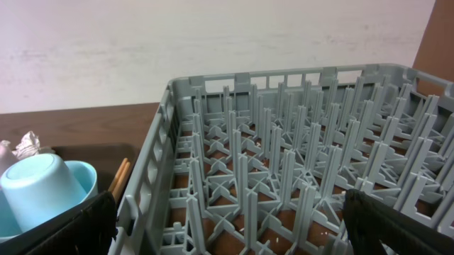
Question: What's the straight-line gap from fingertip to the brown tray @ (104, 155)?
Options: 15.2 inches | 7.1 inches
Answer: 15.2 inches

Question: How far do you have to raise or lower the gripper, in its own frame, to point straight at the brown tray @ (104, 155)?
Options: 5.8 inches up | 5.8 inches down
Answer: 5.8 inches down

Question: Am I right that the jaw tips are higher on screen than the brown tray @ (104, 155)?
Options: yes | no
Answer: no

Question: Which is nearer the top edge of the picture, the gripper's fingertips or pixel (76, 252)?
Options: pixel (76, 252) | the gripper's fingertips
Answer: the gripper's fingertips

